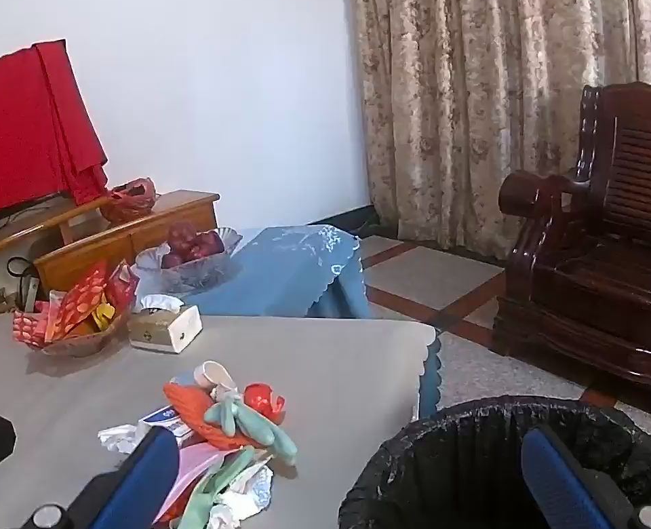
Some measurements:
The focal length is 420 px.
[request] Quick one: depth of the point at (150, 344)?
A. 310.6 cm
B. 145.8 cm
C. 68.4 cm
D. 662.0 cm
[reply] C
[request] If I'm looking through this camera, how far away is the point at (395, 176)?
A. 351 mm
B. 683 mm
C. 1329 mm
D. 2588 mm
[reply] D
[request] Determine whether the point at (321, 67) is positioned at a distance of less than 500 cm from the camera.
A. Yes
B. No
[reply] A
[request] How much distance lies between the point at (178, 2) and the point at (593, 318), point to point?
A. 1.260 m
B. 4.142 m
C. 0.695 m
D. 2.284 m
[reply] D
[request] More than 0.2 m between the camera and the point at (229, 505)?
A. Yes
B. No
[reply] A
